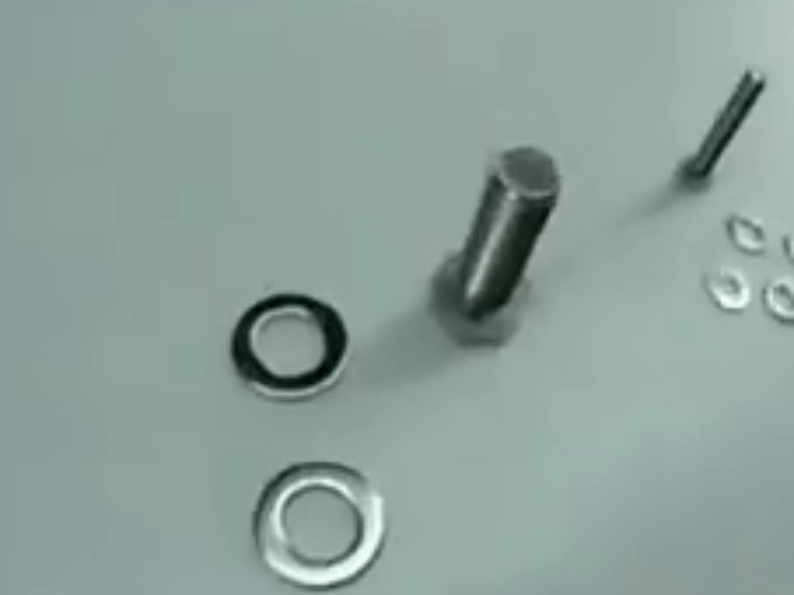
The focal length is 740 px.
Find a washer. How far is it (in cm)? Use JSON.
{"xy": [309, 481], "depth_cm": 20.8}
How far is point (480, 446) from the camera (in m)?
0.218
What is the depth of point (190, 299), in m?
0.231
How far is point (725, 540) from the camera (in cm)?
21.0
